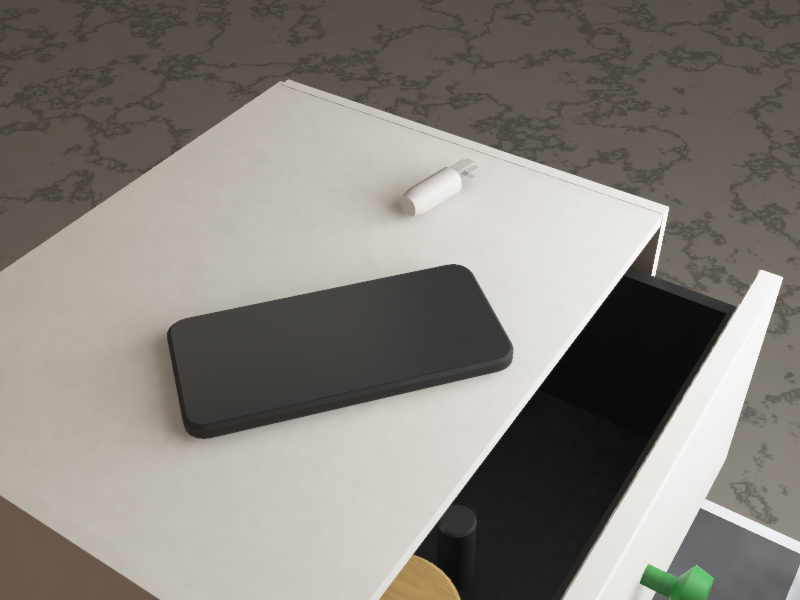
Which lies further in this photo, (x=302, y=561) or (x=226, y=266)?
(x=226, y=266)

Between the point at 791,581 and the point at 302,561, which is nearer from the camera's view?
the point at 302,561

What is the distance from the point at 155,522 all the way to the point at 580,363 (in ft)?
0.995

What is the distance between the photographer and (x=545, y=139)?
5.665ft

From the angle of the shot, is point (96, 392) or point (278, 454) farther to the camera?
point (96, 392)

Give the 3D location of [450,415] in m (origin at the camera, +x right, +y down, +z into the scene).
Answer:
(0.021, 0.049, 0.423)

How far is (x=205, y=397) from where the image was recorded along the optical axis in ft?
1.383

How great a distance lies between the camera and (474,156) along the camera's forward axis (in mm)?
570

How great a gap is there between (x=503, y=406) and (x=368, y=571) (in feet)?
0.321

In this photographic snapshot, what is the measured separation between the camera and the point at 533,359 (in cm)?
44.8

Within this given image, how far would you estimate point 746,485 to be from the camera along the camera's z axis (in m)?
1.169

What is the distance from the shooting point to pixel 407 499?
391 millimetres

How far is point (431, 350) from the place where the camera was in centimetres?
44.1

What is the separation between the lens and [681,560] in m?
0.658

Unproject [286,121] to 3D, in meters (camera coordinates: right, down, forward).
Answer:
(-0.068, -0.107, 0.600)

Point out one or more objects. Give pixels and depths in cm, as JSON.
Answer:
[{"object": "cylinder", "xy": [457, 544], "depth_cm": 50.5}, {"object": "phone", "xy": [333, 349], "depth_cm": 44.2}]

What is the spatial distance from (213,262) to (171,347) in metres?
0.070

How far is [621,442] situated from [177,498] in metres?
0.308
